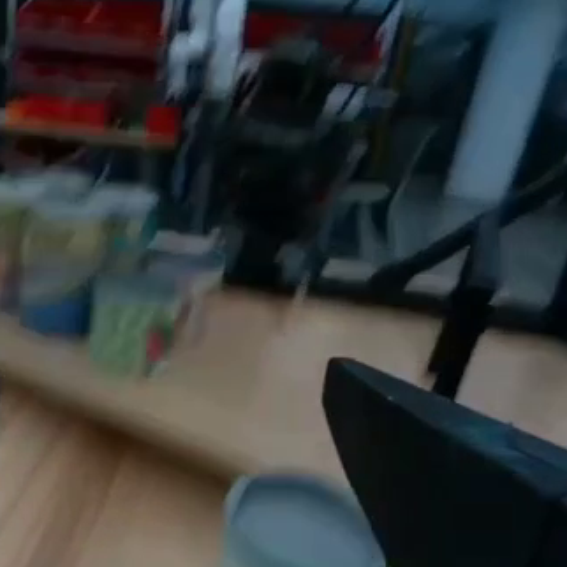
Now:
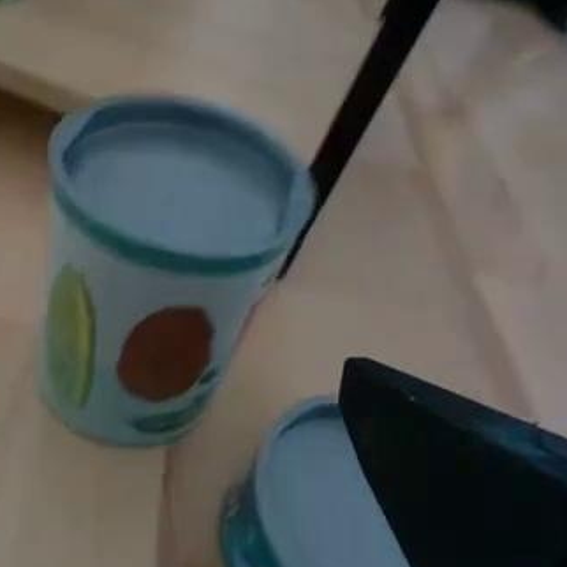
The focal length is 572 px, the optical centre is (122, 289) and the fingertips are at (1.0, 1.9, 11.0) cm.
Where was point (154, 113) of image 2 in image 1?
[287, 481]
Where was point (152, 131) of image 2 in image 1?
[289, 495]
